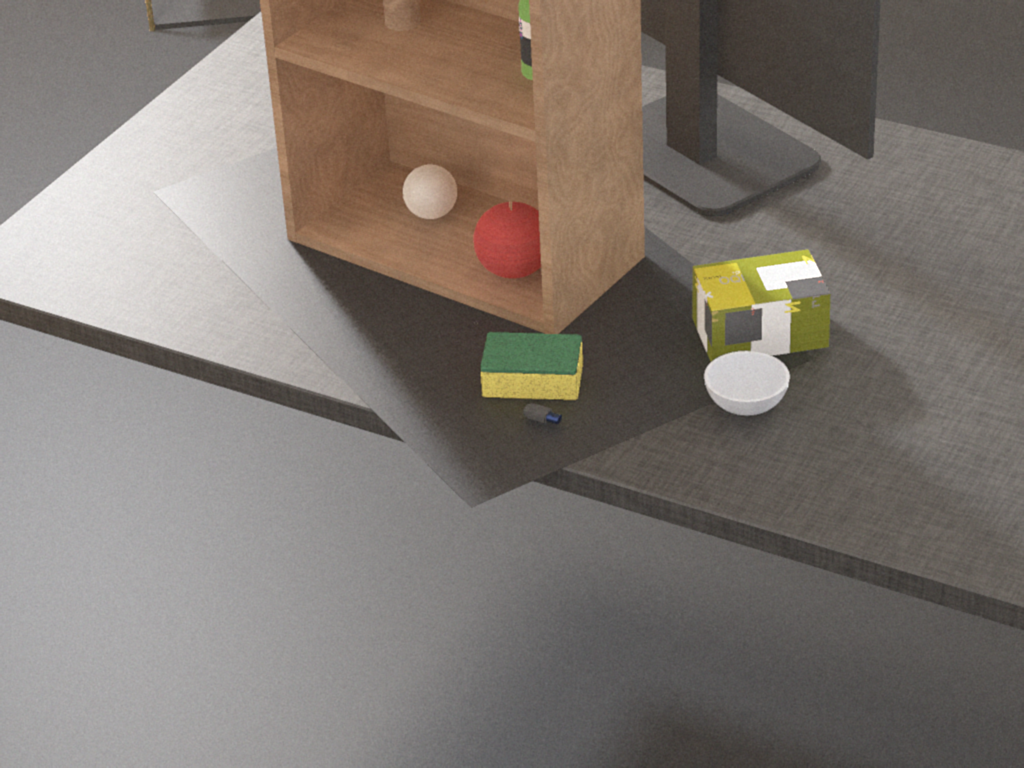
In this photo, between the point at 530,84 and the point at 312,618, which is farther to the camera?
the point at 312,618

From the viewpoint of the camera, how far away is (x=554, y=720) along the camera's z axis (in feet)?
9.954

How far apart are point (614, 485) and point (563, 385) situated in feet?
0.446

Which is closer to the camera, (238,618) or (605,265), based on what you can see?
(605,265)

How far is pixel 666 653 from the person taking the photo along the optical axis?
311.7cm

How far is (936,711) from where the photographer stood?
3017 mm

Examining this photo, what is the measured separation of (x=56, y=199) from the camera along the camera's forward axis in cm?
282.1

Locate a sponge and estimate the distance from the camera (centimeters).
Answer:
(532,366), 247.5 centimeters

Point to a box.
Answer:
(761,305)

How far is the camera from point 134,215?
2.788 m

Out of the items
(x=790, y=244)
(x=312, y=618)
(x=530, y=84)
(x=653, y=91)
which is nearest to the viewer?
(x=530, y=84)

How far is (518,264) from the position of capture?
2599 mm

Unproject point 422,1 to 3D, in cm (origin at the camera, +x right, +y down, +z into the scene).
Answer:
(-9.1, -39.0, 265.4)

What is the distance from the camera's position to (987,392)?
2.471m

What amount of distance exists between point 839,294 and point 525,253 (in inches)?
12.54

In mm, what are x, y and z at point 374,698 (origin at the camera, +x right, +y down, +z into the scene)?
(-163, 372, 3077)

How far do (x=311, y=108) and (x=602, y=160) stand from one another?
33.1cm

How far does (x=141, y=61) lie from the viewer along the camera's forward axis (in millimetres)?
4328

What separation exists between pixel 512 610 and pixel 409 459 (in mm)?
335
